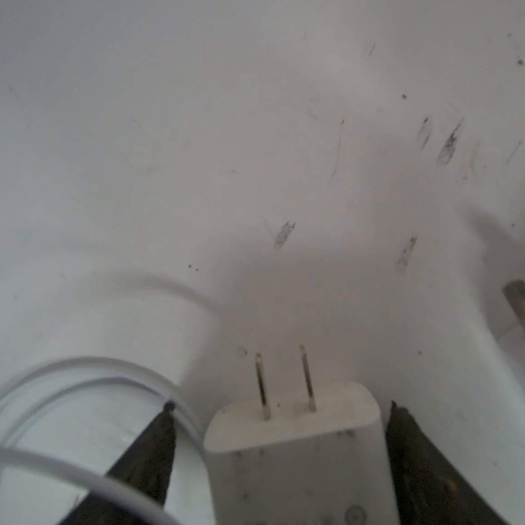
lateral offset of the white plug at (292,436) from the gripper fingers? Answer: Best guess: 0.4 cm right.
